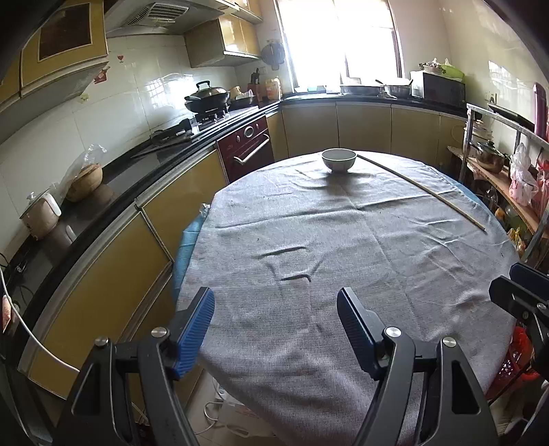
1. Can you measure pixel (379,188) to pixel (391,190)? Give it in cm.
That's roughly 3.7 cm.
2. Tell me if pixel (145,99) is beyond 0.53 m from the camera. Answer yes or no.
Yes.
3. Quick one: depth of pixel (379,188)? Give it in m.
The camera is 0.523 m from pixel (379,188).
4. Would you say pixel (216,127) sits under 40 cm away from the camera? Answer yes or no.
No.
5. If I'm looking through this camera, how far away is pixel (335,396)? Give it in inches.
The camera is 7.7 in from pixel (335,396).
